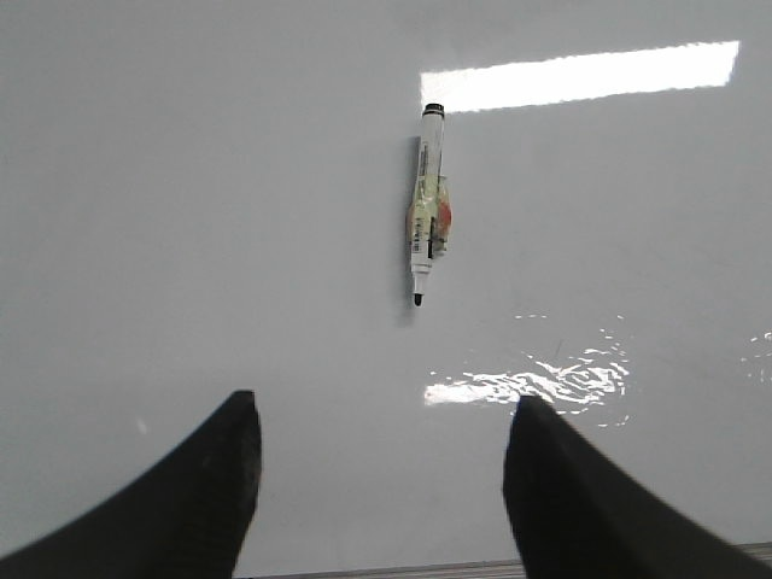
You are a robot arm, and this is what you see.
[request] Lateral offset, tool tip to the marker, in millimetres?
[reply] right by 33 millimetres
